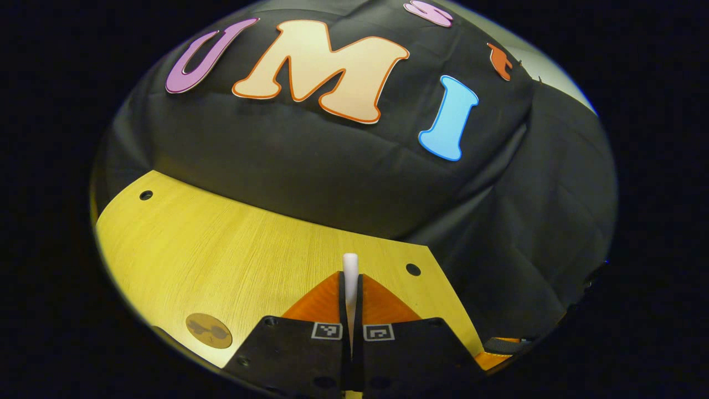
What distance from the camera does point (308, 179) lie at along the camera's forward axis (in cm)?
44.8

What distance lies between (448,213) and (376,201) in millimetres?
307

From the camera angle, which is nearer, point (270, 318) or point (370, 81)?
point (270, 318)

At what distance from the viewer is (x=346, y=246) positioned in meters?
0.501

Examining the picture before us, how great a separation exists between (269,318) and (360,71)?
474 mm

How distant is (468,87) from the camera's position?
1.090 feet

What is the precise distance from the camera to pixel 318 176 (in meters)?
0.447

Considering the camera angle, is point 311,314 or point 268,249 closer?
point 311,314

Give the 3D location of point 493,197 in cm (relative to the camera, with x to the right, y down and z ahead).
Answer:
(61.8, -2.6, 60.7)

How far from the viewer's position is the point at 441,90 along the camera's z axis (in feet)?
1.120

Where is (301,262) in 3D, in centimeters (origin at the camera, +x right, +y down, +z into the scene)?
(-12.3, 16.2, 38.2)

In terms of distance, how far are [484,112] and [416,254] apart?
1.997 feet

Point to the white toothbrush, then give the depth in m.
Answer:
(350,261), 0.144 m

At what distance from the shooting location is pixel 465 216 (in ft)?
2.084

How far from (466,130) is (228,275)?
733 mm

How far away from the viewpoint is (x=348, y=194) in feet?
1.613

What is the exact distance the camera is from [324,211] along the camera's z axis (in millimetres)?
516

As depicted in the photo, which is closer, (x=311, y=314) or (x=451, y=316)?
(x=311, y=314)

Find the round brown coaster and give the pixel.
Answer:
[208, 331]
